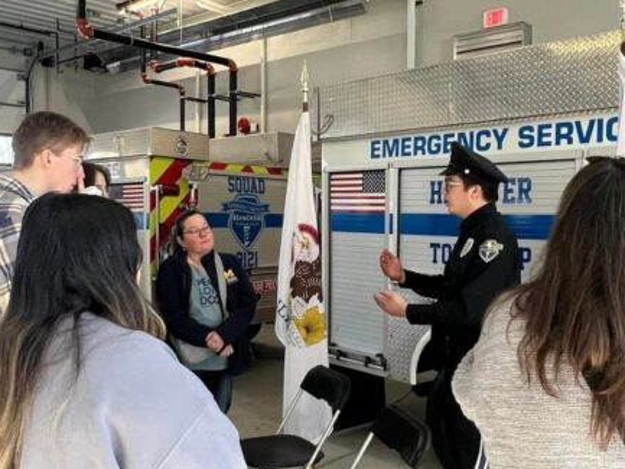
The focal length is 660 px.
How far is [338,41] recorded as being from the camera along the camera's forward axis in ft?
25.8

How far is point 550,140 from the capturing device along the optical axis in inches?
136

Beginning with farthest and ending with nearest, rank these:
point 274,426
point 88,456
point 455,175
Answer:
point 274,426 → point 455,175 → point 88,456

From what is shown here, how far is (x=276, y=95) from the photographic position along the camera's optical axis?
8.70m

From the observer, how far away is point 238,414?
17.6 ft

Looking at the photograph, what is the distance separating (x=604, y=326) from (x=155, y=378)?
73 cm

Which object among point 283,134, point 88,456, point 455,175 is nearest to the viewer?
point 88,456

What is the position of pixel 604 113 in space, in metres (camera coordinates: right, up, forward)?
(1.45, 0.60, 3.25)

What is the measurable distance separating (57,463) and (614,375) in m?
0.90

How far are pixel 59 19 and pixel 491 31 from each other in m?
6.79

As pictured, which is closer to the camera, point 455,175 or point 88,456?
point 88,456

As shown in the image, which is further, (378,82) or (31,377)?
(378,82)

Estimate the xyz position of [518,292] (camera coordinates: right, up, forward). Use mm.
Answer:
(384, -108, 1220)

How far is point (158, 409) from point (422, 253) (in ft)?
10.6

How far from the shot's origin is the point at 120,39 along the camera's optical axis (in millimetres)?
7823

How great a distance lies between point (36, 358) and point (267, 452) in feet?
7.17

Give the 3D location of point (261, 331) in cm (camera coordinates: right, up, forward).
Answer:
(-64, -123, 841)

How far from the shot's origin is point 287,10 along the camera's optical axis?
25.1 ft

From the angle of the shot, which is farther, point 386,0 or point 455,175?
point 386,0

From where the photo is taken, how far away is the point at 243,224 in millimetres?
6952

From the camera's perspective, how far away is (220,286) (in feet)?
12.4

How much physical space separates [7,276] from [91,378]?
1093 mm

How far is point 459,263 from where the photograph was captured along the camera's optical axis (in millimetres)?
2883
